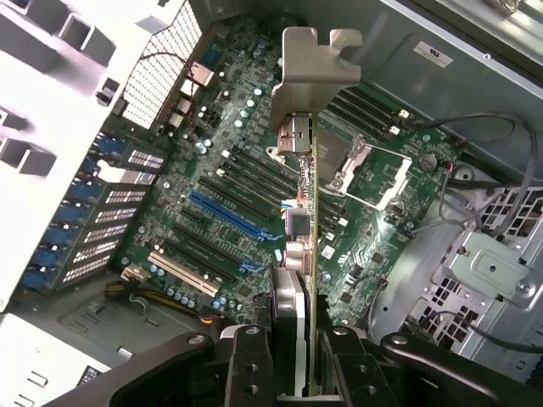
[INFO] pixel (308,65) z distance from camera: 0.101 metres
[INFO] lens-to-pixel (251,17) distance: 0.371 metres
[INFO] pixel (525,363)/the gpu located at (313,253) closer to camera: the gpu located at (313,253)
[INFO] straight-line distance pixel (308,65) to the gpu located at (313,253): 0.068 metres
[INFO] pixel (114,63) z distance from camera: 0.227 metres
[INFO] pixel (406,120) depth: 0.364 metres
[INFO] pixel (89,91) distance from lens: 0.390 metres
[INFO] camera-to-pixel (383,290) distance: 0.367 metres
